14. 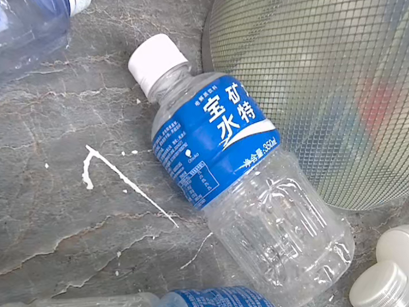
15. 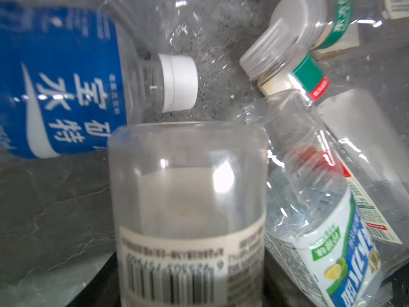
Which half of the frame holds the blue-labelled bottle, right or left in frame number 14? Right
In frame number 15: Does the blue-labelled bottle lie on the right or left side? Left
